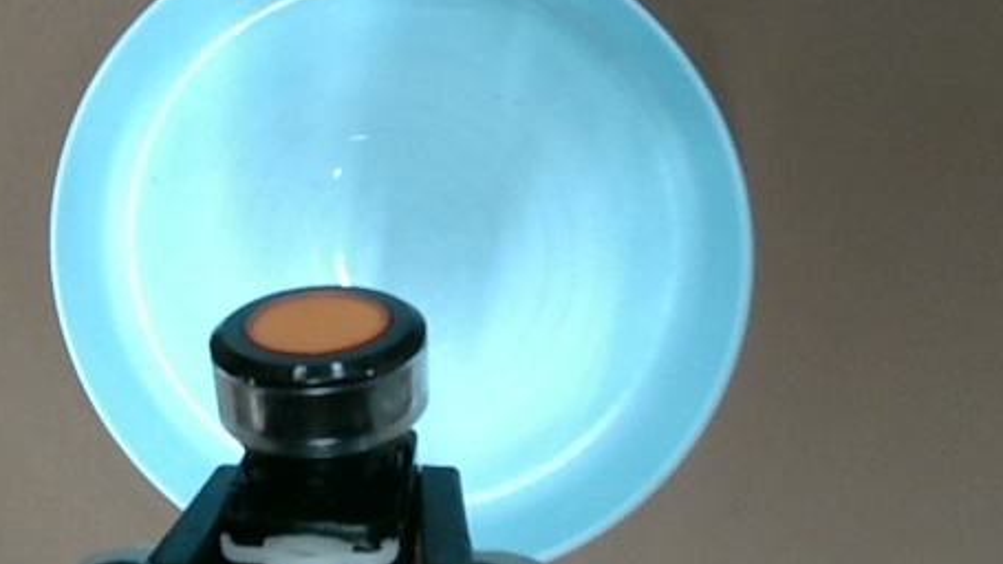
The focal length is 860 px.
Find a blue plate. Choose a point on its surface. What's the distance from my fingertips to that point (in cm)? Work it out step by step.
Where the fingertips would meet: at (330, 543), depth: about 16.4 cm
Blue plate: at (408, 102), depth: about 22.8 cm
Ahead = object depth - fingertip depth = 22.8 - 16.4 = 6.4 cm
Right of the fingertips: about 1.7 cm
Down from the fingertips: about -9.4 cm
Total distance = sqrt(ahead^2 + right^2 + down^2) = sqrt(6.4^2 + 1.7^2 + (-9.4)^2) = 11.5 cm
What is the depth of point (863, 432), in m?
0.24
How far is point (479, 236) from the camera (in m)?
0.23
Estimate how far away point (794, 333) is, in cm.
23.8
